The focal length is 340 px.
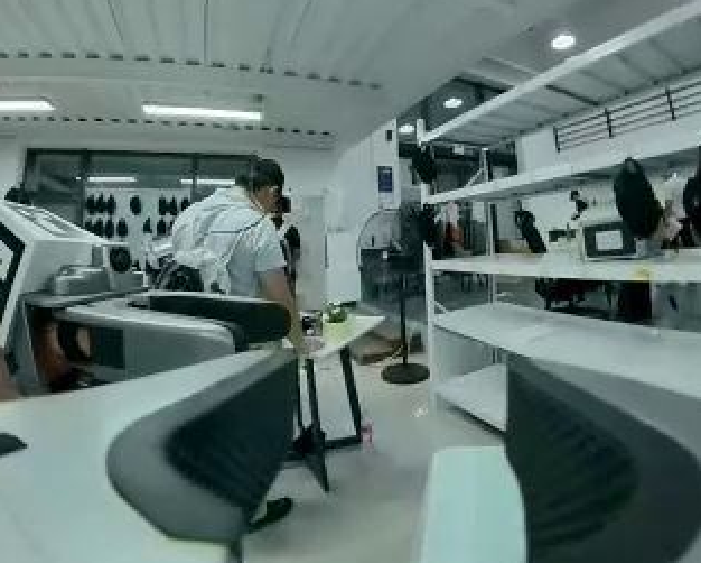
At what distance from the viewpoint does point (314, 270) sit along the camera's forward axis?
484.1 centimetres

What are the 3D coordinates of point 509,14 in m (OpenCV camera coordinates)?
(1.072, -1.780, 1.667)

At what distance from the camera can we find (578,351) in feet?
4.339

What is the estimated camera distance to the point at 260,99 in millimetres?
3441

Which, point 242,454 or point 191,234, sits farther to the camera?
point 191,234

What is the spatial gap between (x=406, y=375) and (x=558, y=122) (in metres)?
2.236

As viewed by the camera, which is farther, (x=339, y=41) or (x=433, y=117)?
(x=433, y=117)

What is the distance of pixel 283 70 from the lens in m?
2.876

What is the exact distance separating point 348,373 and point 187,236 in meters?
1.164

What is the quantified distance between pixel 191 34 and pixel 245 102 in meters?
1.273

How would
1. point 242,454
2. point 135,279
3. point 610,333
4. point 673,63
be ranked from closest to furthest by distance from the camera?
point 242,454
point 135,279
point 673,63
point 610,333

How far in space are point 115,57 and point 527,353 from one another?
3853 millimetres

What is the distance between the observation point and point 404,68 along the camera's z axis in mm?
2843

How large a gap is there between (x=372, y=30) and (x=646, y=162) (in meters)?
2.269

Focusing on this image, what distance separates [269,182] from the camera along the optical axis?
1247 mm

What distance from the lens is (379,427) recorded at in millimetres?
2158

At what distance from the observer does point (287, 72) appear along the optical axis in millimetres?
2931

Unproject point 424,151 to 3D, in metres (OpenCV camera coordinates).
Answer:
(0.467, -0.818, 2.000)

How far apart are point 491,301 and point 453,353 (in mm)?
791

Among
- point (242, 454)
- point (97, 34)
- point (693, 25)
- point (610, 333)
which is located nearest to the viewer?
point (242, 454)

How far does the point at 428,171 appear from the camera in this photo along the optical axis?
2.021m

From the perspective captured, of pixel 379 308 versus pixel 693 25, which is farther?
pixel 379 308

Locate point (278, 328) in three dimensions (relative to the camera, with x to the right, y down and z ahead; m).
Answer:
(-0.047, 0.032, 0.229)
